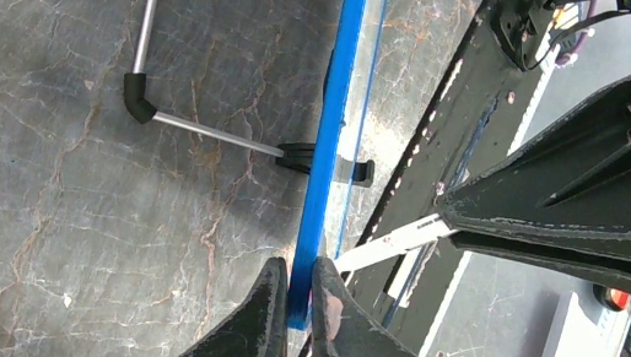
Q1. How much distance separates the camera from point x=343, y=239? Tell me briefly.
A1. Close to 15.0 inches.

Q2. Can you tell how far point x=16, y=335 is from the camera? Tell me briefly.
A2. Somewhere near 9.5 inches.

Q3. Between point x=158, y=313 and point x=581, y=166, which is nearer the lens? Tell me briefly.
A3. Point x=581, y=166.

